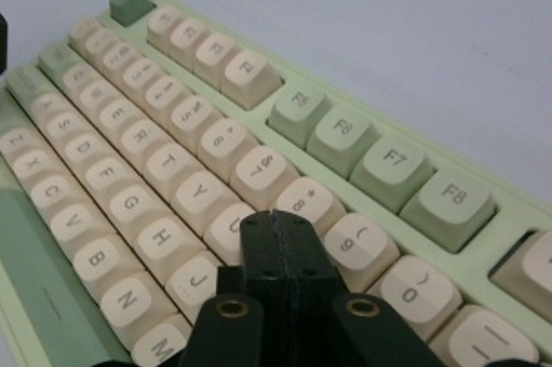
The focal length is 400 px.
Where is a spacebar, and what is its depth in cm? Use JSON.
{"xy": [80, 344], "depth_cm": 11.0}
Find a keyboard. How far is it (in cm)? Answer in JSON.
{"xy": [158, 131], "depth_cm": 14.7}
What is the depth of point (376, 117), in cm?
13.1
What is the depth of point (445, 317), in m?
0.093
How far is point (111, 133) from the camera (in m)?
0.155
